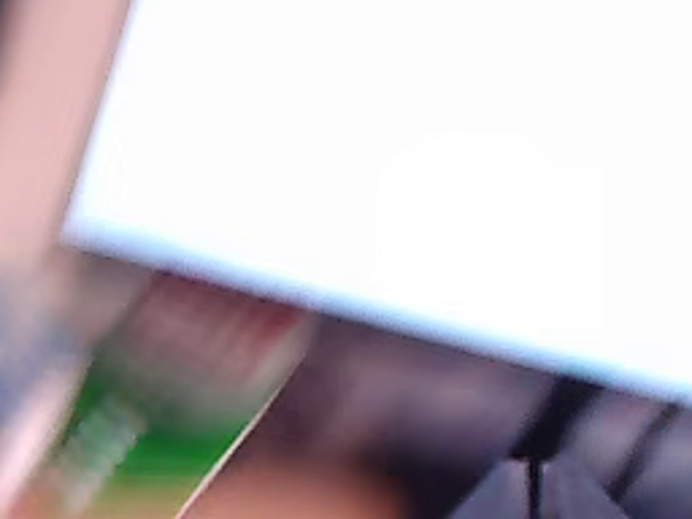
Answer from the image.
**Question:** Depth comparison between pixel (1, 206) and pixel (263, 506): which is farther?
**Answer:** pixel (263, 506)

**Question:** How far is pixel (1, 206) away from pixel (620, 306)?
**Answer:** 8.8 in

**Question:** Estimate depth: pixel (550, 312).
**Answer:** 18.0 in

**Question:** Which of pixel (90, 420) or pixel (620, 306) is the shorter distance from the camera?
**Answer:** pixel (620, 306)

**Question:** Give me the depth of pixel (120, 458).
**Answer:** 22.2 in

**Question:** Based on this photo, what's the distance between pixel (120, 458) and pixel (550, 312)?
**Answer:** 8.5 in

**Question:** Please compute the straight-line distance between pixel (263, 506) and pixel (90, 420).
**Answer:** 5.3 in

